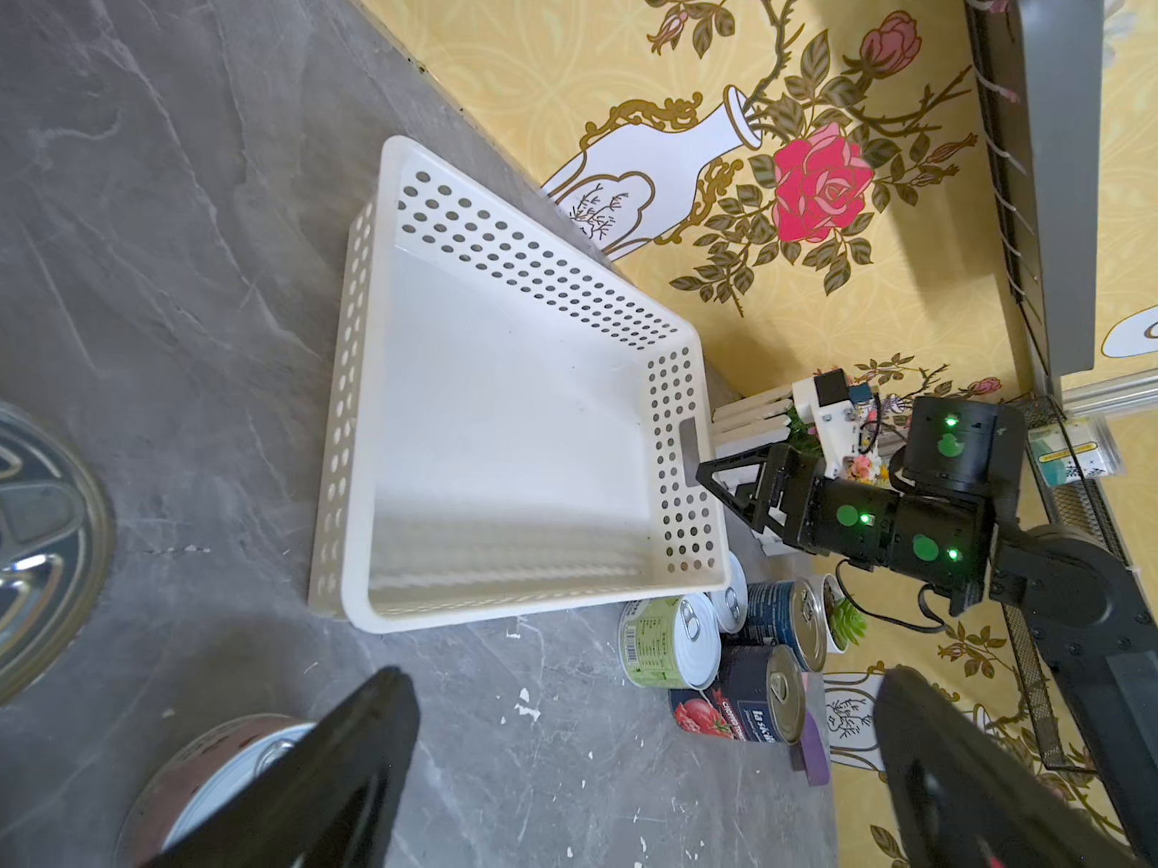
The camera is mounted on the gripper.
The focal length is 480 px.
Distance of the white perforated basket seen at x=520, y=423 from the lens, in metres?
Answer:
In this image, the depth of the white perforated basket seen at x=520, y=423 is roughly 0.407 m.
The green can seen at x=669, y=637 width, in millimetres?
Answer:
For the green can seen at x=669, y=637, the width is 91 mm.
